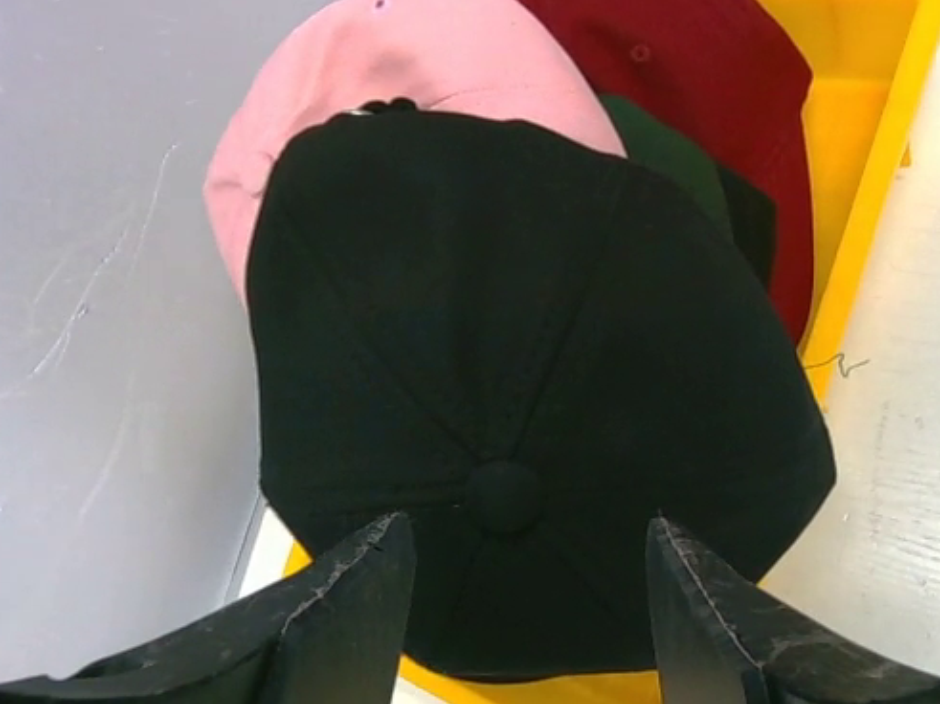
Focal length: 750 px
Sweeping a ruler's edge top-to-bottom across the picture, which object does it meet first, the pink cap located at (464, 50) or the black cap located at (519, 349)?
the pink cap
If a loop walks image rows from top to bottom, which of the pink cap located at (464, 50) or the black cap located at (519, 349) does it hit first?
the pink cap
